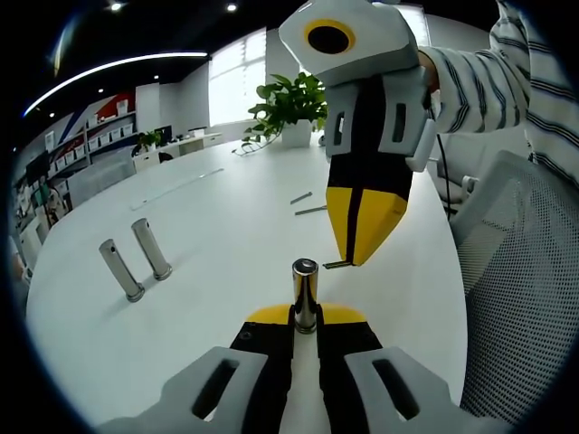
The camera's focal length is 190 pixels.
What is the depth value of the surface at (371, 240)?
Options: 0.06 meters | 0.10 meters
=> 0.10 meters
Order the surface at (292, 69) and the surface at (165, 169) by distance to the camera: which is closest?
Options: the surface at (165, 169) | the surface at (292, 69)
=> the surface at (165, 169)
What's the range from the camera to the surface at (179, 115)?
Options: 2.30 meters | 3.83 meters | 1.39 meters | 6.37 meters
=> 3.83 meters
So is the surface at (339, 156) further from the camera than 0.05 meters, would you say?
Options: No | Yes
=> Yes
